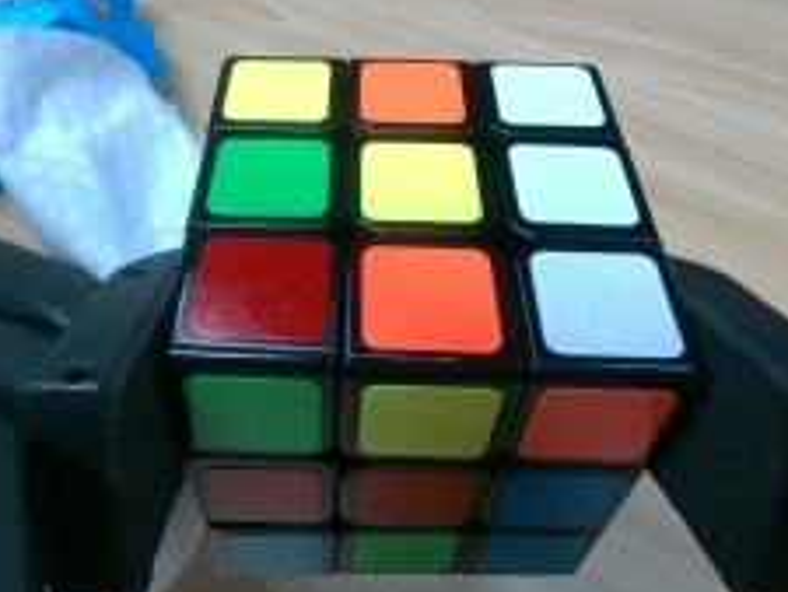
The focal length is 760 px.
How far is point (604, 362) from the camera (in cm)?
6.9
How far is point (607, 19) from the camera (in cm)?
34.0
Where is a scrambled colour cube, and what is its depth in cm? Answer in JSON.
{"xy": [418, 327], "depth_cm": 7.0}
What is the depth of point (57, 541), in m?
0.064
